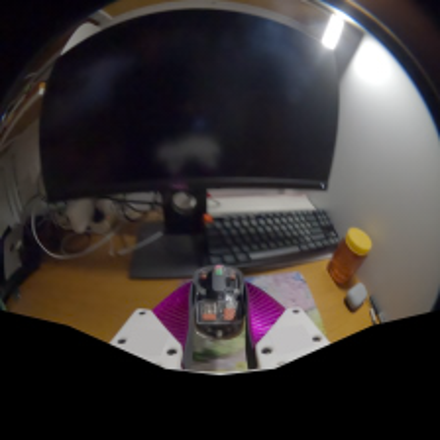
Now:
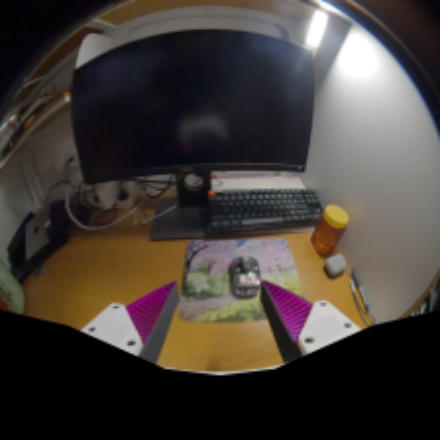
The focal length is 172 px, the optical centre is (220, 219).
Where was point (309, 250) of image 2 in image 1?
[327, 282]
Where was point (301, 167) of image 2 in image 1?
[324, 185]
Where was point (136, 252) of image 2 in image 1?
[112, 293]
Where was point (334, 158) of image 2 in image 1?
[351, 172]
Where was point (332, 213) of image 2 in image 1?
[356, 238]
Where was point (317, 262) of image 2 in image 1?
[337, 295]
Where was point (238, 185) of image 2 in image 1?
[239, 207]
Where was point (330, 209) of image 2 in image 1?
[354, 233]
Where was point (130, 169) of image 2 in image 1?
[99, 184]
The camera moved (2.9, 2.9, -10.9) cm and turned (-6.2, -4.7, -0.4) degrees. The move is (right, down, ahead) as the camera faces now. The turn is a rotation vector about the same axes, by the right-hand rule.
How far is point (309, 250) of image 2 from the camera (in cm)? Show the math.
Same point in image 1: (327, 282)
Lens distortion: too large to triangulate
Depth by eye ≈ 42.4 cm
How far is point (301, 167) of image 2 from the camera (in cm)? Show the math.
Same point in image 1: (324, 185)
Lens distortion: too large to triangulate
Depth by eye ≈ 37.1 cm
